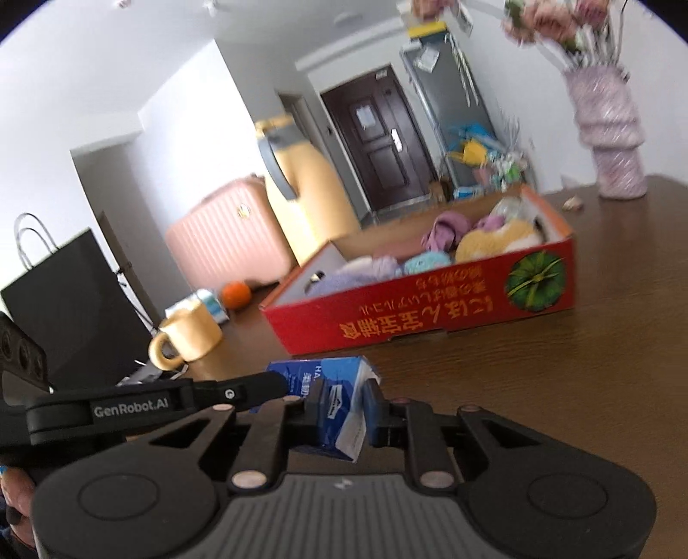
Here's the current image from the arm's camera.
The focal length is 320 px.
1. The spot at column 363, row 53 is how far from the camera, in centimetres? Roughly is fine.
354 cm
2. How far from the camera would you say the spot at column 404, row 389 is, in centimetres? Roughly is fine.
26 cm
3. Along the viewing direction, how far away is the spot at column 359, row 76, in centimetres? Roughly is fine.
379 cm
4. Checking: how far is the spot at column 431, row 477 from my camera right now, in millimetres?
62 mm
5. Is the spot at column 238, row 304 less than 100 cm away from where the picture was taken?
yep
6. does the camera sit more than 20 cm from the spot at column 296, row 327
yep
